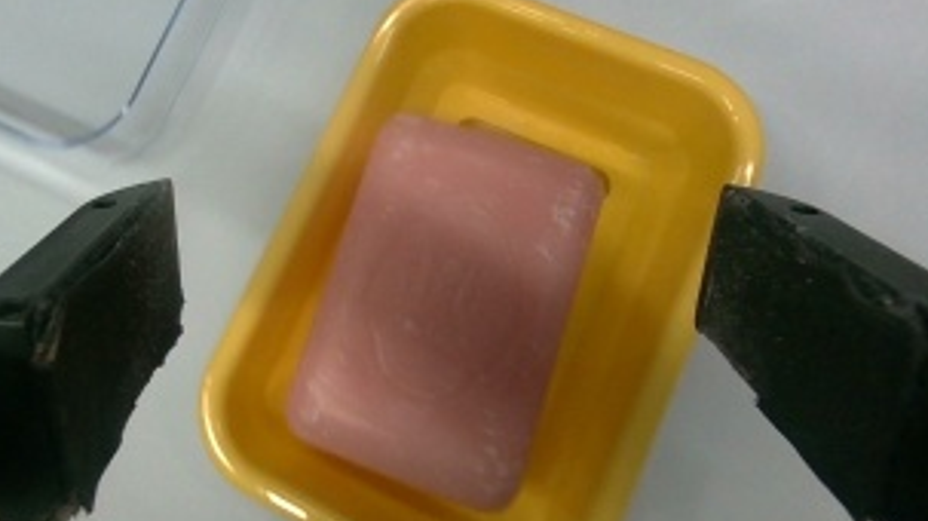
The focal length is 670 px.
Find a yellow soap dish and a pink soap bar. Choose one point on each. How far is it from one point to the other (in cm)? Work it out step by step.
Yellow soap dish: pixel (479, 59), depth ≈ 17.3 cm
Pink soap bar: pixel (430, 353), depth ≈ 13.9 cm
Gap in the image plane ≈ 7.0 cm
Depth gap = 17.3 − 13.9 = 3.4 cm
Distance = √(gap in the image plane² + depth gap²) = √(7.0² + 3.4²) = 7.8 cm
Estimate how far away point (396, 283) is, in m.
0.143
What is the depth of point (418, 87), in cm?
17.5
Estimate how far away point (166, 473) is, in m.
0.182
